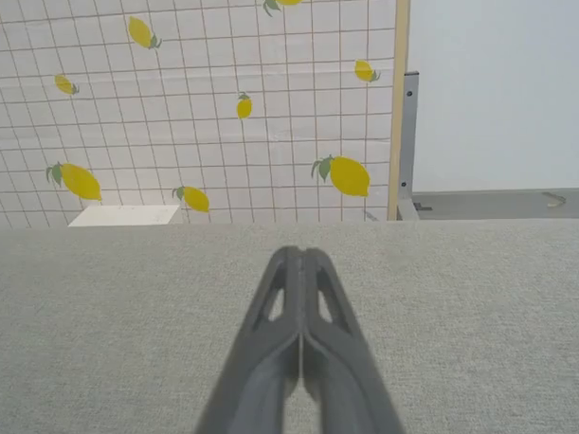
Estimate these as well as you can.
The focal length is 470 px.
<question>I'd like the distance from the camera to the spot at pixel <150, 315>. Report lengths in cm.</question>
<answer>The camera is 34.4 cm from the spot at pixel <150, 315>.</answer>
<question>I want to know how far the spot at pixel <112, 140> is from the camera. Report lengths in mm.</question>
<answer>The spot at pixel <112, 140> sits about 978 mm away.</answer>
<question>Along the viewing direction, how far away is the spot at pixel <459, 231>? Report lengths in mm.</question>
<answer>Close to 445 mm.</answer>
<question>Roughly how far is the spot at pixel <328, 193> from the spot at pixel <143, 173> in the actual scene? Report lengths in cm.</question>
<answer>Just about 40.1 cm.</answer>
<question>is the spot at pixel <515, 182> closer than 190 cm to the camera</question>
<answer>yes</answer>
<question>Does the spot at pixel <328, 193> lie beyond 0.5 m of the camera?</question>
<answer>yes</answer>
